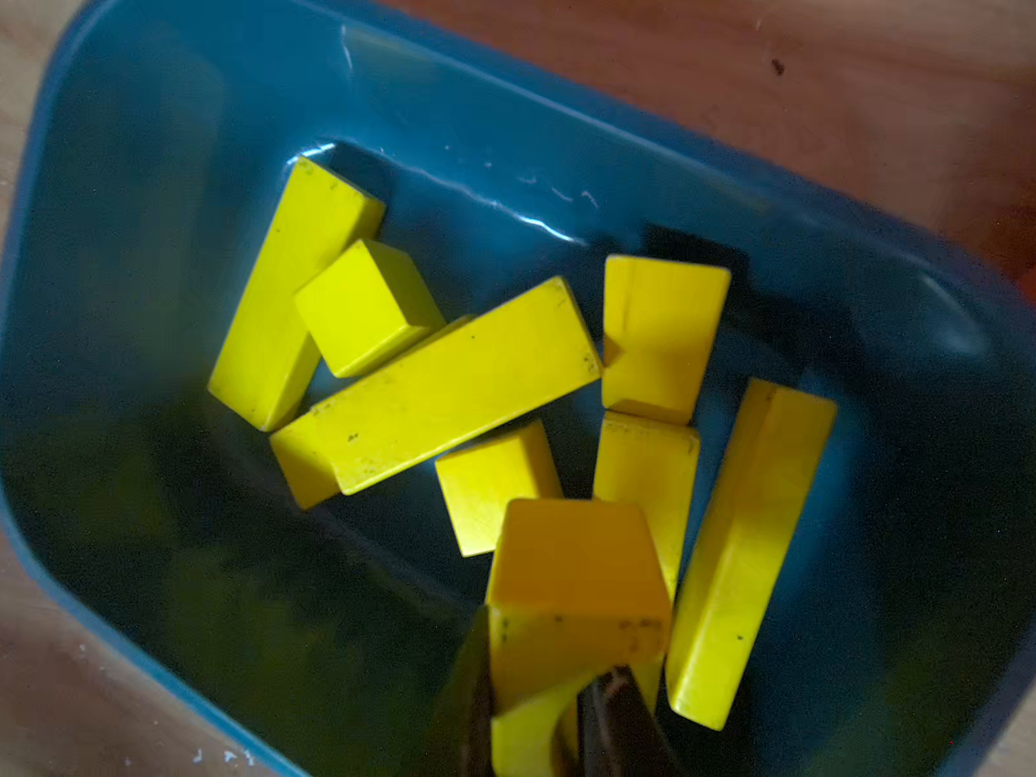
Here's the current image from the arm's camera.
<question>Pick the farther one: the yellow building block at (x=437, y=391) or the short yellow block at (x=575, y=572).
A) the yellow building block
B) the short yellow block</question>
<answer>A</answer>
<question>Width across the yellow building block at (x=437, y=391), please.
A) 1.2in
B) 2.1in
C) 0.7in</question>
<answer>A</answer>
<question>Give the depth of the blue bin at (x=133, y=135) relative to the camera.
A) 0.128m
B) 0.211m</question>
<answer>A</answer>
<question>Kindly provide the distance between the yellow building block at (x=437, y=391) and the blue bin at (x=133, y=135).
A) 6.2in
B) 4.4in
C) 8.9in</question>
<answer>B</answer>
